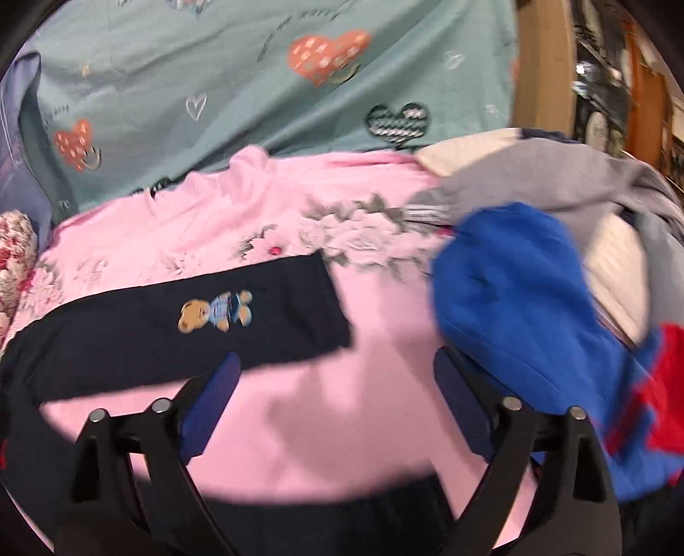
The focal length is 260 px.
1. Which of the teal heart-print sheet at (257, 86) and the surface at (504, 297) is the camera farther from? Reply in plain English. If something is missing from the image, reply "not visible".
The teal heart-print sheet at (257, 86).
